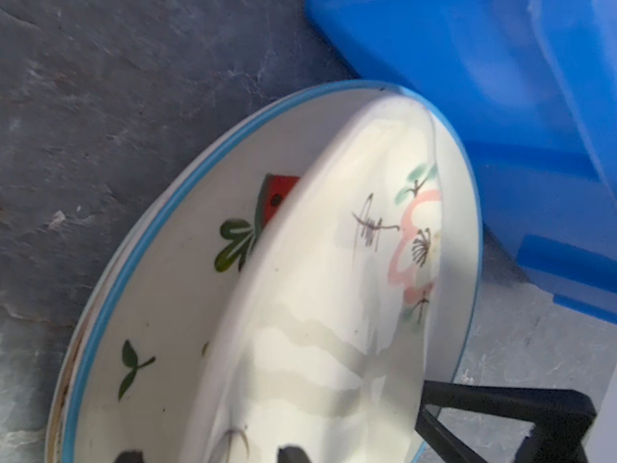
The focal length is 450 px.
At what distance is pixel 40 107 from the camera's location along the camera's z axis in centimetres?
11.7

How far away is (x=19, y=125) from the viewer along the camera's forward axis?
11.3cm

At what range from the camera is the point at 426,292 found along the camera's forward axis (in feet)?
0.710

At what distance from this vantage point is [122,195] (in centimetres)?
14.2

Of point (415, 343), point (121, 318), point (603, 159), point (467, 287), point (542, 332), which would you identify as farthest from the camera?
point (542, 332)

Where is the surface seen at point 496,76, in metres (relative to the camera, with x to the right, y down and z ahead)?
(0.058, -0.048, 0.165)

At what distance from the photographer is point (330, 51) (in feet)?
0.644

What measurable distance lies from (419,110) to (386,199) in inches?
1.27

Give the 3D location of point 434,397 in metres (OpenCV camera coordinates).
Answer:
(0.056, 0.074, 0.240)

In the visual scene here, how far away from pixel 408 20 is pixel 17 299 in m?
0.147

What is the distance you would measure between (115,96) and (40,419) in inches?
4.02

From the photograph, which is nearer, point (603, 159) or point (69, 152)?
point (69, 152)

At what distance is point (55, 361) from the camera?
0.136 meters

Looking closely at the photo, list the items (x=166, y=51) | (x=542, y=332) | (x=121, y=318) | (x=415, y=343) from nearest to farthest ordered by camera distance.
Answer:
(x=121, y=318)
(x=166, y=51)
(x=415, y=343)
(x=542, y=332)

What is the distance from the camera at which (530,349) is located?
0.463 meters

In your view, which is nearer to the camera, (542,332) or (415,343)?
(415,343)

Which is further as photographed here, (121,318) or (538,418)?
(538,418)

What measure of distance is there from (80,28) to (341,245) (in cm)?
9.7

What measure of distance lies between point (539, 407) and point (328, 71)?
165 millimetres

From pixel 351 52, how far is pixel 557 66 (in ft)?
0.252

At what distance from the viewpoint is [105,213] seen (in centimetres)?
13.9

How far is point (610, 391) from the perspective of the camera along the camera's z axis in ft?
2.368

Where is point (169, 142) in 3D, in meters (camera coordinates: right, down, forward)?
(-0.048, -0.029, 0.151)
